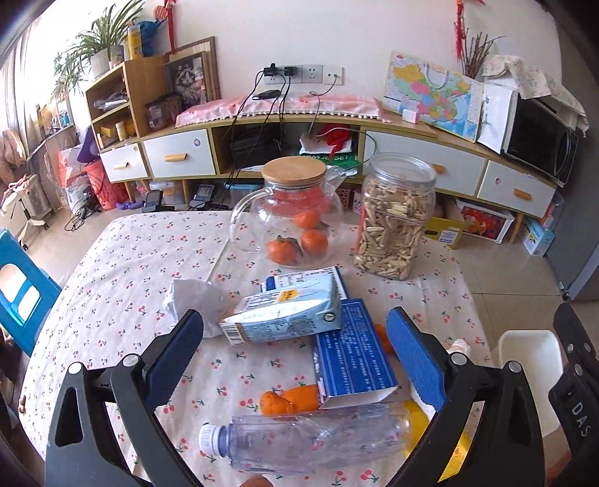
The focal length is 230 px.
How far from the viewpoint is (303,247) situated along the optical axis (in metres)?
0.321

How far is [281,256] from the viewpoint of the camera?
0.319 m

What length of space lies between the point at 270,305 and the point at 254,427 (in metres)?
0.130

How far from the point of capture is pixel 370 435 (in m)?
0.161

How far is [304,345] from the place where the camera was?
0.245 meters

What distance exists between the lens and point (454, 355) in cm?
6.3

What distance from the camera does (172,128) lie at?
0.787m

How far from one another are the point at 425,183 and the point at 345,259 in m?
0.163

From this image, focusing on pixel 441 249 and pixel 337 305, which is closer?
pixel 337 305

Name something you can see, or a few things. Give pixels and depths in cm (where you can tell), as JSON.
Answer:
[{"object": "empty plastic bottle", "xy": [311, 442], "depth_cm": 16.2}, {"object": "crumpled grey paper", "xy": [195, 304], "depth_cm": 21.6}, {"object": "cherry-print table", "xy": [124, 285], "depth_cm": 30.6}, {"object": "blue stool", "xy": [23, 292]}, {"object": "crushed milk carton", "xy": [285, 313], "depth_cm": 19.9}, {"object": "blue box", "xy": [352, 360], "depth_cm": 17.4}]

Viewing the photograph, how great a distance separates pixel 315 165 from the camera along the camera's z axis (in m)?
0.289

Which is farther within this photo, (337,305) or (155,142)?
(155,142)

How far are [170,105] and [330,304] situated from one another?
1152 millimetres

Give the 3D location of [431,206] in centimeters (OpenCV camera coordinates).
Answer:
(16.3, -5.0, 23.7)

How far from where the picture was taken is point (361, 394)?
0.503 feet

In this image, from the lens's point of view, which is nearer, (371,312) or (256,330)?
(256,330)

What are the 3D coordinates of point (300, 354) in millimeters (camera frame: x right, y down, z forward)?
(6, 118, 236)

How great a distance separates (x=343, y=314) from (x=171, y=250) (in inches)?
11.94
